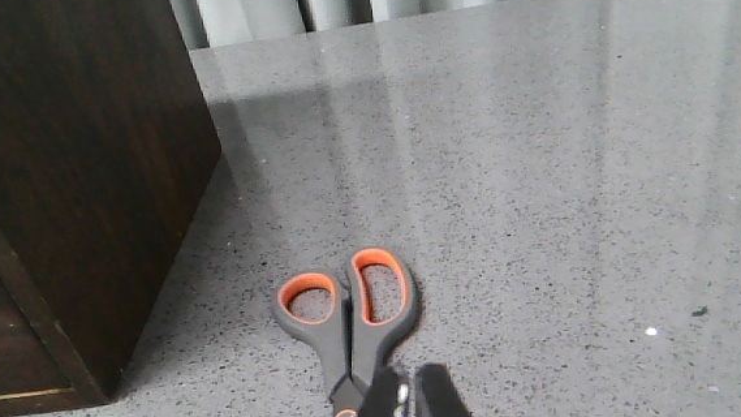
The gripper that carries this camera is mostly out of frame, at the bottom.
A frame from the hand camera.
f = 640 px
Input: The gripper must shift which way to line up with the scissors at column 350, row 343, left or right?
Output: left
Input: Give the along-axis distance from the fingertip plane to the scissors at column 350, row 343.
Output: 181mm
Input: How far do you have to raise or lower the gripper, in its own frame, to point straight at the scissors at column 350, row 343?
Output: down 90mm
